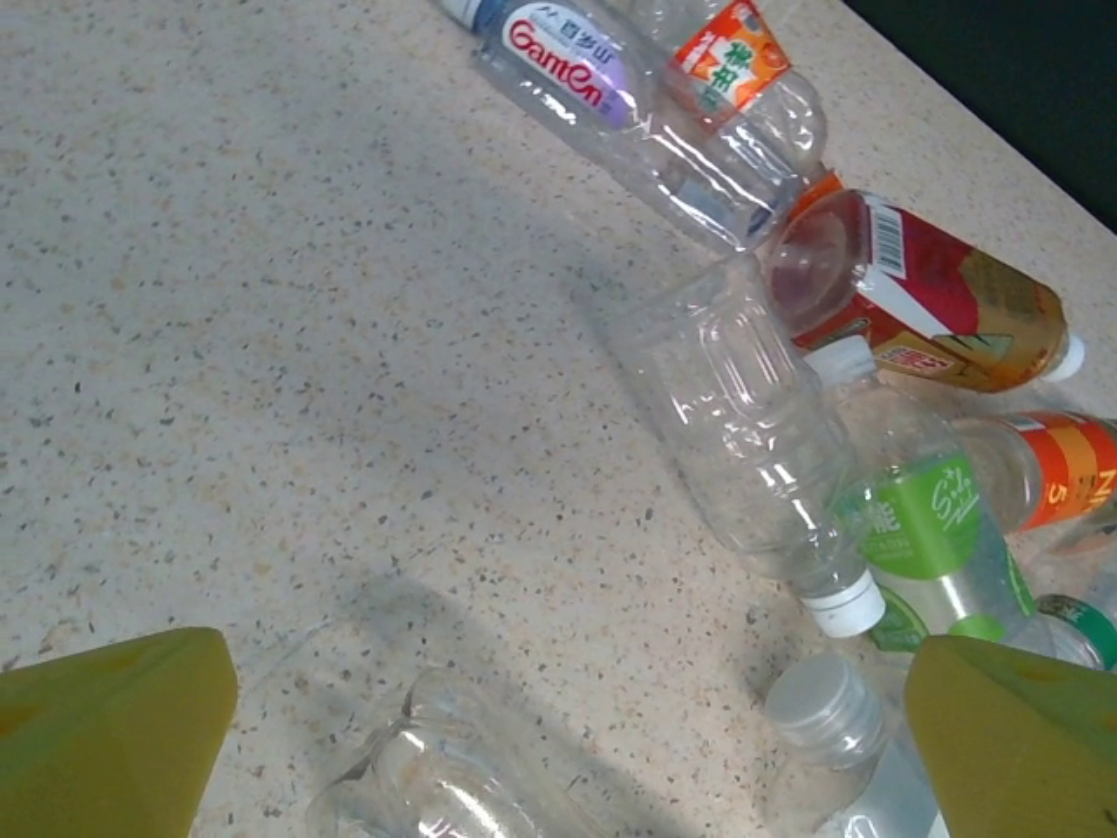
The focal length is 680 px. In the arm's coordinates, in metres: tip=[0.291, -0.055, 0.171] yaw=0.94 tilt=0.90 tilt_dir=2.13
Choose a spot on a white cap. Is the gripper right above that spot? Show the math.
White cap: at (847, 611)
Spot straight below the gripper: (372, 659)
Gap right in the image ≈ 0.180 m
Gap up in the image ≈ 0.019 m
Image right, in the arm's axes = (cos(yaw), sin(yaw)) = (cos(0.94), sin(0.94)) = (0.590, 0.808)
Image up, in the arm's axes = (-sin(yaw), cos(yaw)) = (-0.808, 0.590)
Move = gap right · image right + gap up · image up = 0.180 · (0.590, 0.808) + 0.019 · (-0.808, 0.590) = (0.091, 0.157) m
Goal = tip + move = (0.291, -0.055) + (0.091, 0.157) = (0.382, 0.102) m
Length of the move = √(0.091² + 0.157²) = 0.181 m
Lined up (within 0.02 m)? 0.181 ≥ 0.02, so no
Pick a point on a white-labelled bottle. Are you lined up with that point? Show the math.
White-labelled bottle: at (571, 61)
Spot straight below the gripper: (372, 659)
Gap right in the image ≈ 0.051 m
Gap up in the image ≈ 0.237 m
Image right, in the arm's axes = (cos(yaw), sin(yaw)) = (cos(0.94), sin(0.94)) = (0.590, 0.808)
Image up, in the arm's axes = (-sin(yaw), cos(yaw)) = (-0.808, 0.590)
Move = gap right · image right + gap up · image up = 0.051 · (0.590, 0.808) + 0.237 · (-0.808, 0.590) = (-0.161, 0.181) m
Goal = tip + move = (0.291, -0.055) + (-0.161, 0.181) = (0.130, 0.126) m
Length of the move = √((-0.161)² + 0.181²) = 0.242 m
Lined up (within 0.02 m)? 0.242 ≥ 0.02, so no
